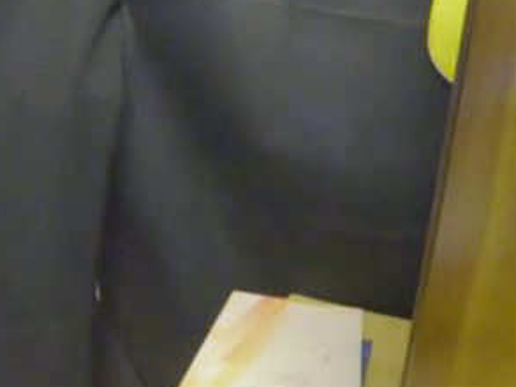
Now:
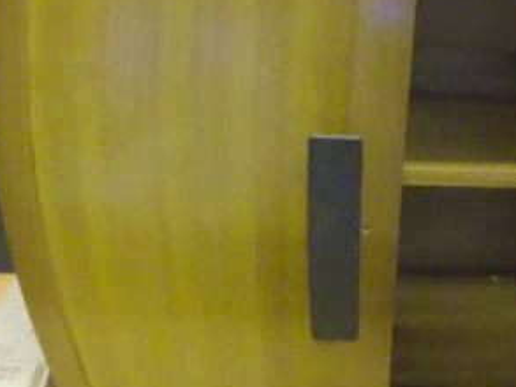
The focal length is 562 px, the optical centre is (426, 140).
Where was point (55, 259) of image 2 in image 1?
[474, 296]
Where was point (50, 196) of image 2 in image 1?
[492, 235]
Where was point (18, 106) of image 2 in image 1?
[484, 144]
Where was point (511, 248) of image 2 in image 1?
out of view
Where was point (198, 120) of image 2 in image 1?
out of view
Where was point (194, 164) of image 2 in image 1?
out of view
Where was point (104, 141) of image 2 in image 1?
out of view
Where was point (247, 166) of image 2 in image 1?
out of view
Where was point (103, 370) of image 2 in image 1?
out of view
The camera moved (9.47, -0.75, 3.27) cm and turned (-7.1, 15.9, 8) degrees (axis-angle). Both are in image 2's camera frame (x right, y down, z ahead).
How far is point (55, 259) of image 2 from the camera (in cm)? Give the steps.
In image 1: (474, 296)
Lens distortion: too large to triangulate
Depth by eye ≈ 15.6 cm
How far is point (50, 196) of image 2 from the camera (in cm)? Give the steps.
In image 1: (492, 235)
Lens distortion: too large to triangulate
Depth by eye ≈ 15.1 cm
